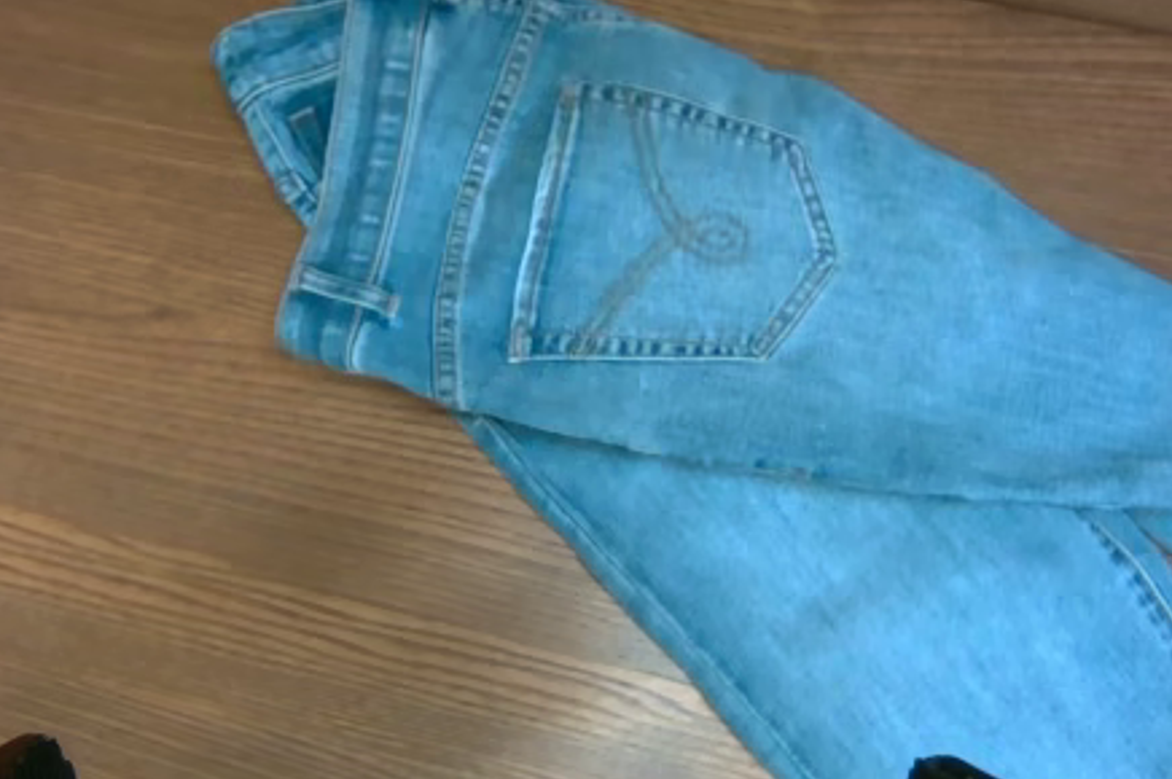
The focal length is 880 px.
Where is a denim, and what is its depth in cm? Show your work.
Position in the image: (869, 420)
Endpoints: (685, 671), (966, 166)
Size in the image = √((966 - 685)² + (671 - 166)²) = 578 px
True size ≈ 28.3 cm
Depth = focal length × true size / size in the image = 880 × 28.3 / 578 = 43.1 cm
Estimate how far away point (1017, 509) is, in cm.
41.7
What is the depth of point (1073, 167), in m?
0.437
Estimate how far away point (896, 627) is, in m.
0.413
